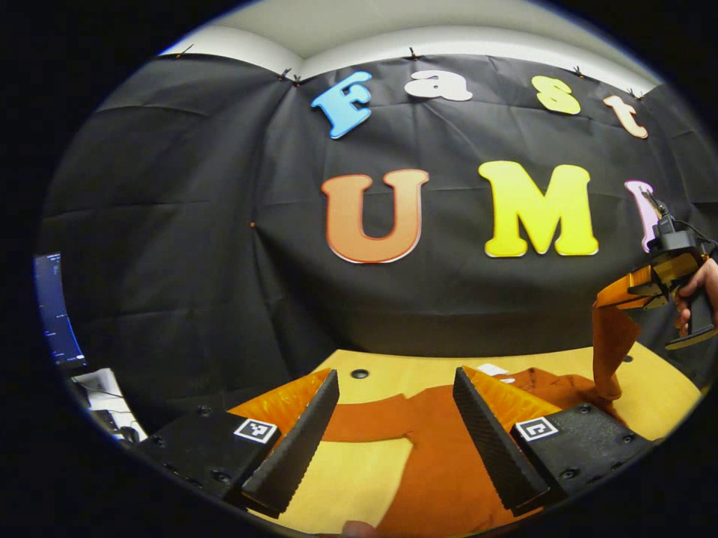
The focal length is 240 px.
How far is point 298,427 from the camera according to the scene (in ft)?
0.25

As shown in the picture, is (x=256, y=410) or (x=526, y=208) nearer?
(x=256, y=410)

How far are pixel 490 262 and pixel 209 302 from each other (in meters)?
0.81

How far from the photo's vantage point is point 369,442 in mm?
307

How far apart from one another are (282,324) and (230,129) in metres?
0.80

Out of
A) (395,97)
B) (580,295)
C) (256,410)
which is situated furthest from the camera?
(395,97)

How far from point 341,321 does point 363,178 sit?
485 mm

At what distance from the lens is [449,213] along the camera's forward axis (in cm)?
55.3

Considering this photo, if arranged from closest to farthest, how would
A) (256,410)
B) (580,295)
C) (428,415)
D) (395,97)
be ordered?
(256,410) → (428,415) → (580,295) → (395,97)

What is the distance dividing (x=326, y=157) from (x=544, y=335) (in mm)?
903

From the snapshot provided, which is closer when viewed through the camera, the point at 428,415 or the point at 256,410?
the point at 256,410

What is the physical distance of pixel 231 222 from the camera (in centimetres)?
69.1

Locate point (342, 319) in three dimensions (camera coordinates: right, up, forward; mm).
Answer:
(-51, -171, 706)

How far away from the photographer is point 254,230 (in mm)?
752

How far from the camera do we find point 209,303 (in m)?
0.64

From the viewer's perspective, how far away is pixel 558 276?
17.30 inches

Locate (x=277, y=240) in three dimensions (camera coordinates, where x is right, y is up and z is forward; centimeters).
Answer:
(-26.0, 10.2, 72.0)

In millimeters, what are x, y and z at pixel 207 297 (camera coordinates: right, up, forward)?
(-479, -96, 636)

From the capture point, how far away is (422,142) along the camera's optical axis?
1.881ft

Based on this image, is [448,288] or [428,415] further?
[448,288]

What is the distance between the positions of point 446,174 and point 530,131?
0.31 m

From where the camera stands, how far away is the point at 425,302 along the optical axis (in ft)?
1.95

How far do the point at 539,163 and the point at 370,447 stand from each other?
2.671 ft
